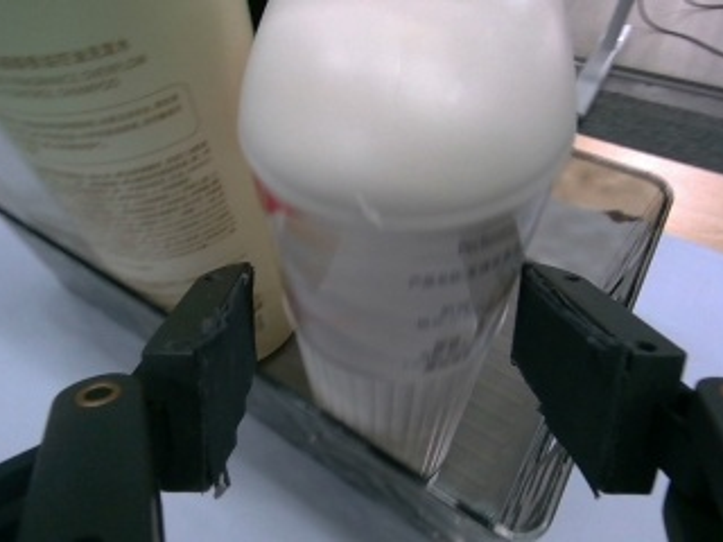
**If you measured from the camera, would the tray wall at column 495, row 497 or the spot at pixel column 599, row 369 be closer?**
the spot at pixel column 599, row 369

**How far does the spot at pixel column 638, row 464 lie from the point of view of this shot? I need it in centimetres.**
7.6 centimetres

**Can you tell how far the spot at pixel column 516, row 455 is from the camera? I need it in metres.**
0.212 metres

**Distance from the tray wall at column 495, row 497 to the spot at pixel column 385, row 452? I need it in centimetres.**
8.9 centimetres

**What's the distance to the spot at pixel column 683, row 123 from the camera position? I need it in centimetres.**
128.9 centimetres

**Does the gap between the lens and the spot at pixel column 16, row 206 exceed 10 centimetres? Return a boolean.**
true

